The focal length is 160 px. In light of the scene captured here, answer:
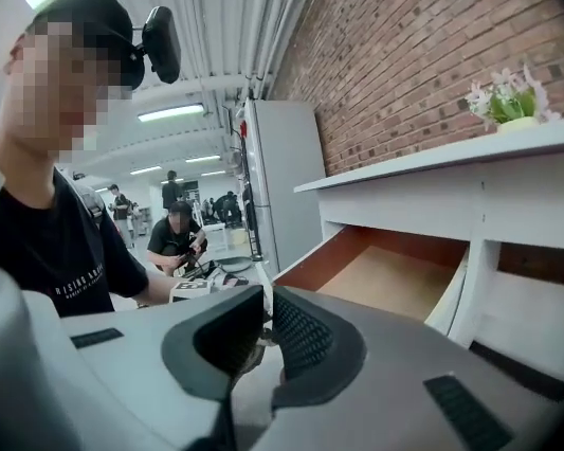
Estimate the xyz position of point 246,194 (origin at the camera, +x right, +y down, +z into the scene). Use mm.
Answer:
(-511, -442, 2208)

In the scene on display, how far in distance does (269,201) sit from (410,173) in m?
1.013

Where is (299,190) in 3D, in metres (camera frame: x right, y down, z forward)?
(0.043, -0.083, 0.369)

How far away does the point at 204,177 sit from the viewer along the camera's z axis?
394.5cm

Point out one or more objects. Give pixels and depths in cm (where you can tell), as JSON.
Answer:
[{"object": "potted plant", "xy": [508, 102]}, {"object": "white drawer", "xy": [397, 278], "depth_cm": 29.1}]

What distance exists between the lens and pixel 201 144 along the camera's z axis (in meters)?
3.724

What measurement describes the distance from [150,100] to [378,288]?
3.573m

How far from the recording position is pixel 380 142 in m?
0.756

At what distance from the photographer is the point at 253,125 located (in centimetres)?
104.5

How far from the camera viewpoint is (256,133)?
3.468 feet

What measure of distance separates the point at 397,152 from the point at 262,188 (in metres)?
0.864

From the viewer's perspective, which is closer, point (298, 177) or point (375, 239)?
point (375, 239)

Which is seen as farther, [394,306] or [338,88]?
[338,88]

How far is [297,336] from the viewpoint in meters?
0.082

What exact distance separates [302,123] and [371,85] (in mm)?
611

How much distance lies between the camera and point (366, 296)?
11.94 inches

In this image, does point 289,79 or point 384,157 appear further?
point 289,79

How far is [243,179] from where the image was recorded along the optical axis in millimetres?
1984
